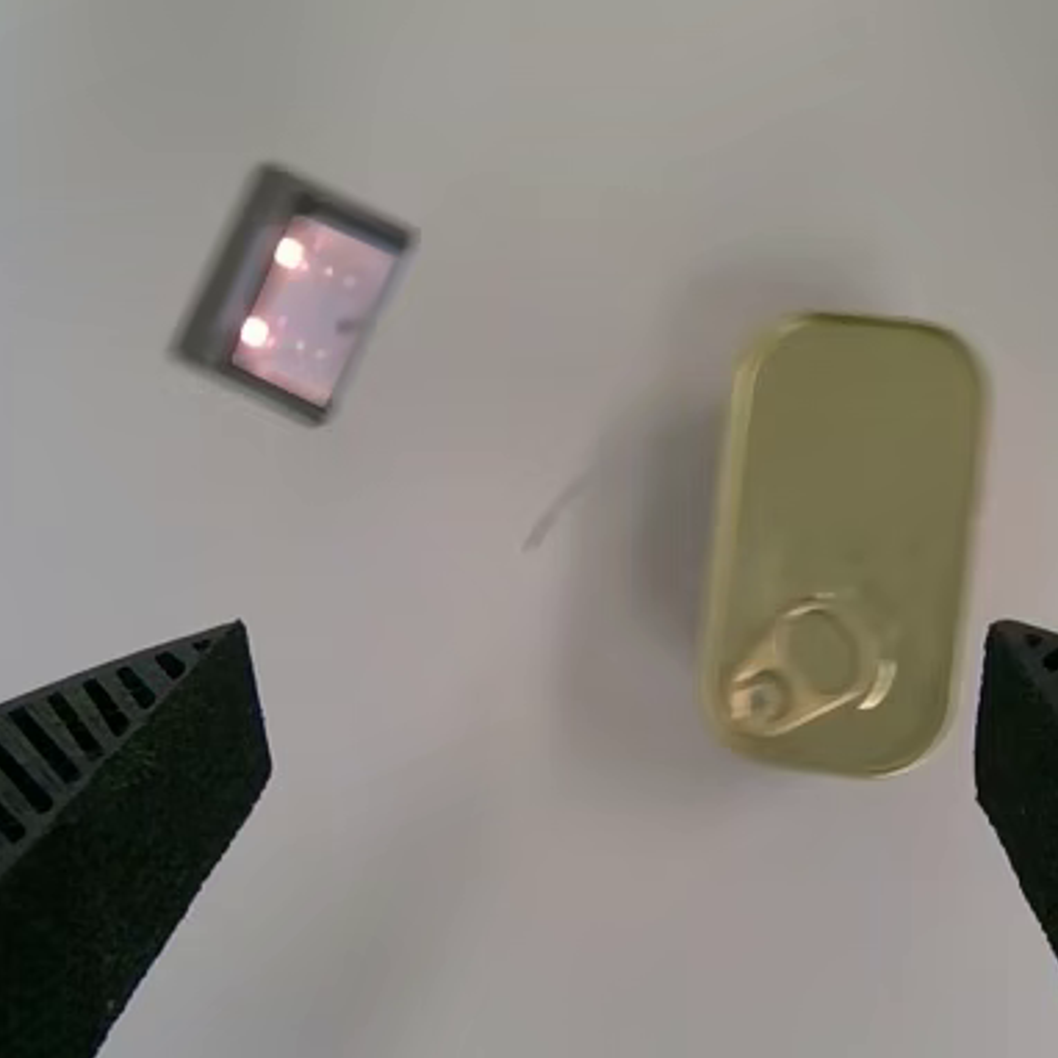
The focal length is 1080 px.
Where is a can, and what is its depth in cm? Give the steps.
Location: (837, 577)
Endpoints: (816, 769), (867, 317)
Size in the image = √((867 - 816)² + (769 - 317)²) = 455 px
True size ≈ 9.6 cm
Distance from the camera = focal length · true size / size in the image = 1080 · 9.6 / 455 = 22.8 cm
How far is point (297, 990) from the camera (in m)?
0.293
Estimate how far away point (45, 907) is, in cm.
9.0
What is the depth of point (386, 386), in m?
0.291
